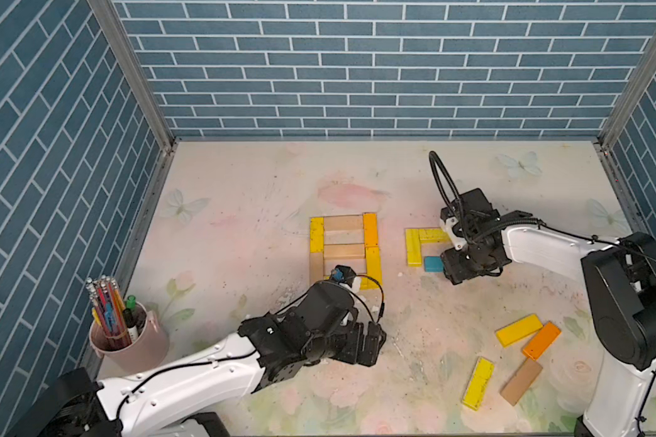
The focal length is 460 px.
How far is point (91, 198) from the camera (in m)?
0.940
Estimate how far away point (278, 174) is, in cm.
116.3
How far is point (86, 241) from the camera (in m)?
0.928
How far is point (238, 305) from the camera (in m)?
0.944
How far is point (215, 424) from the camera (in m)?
0.675
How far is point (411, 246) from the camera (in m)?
1.017
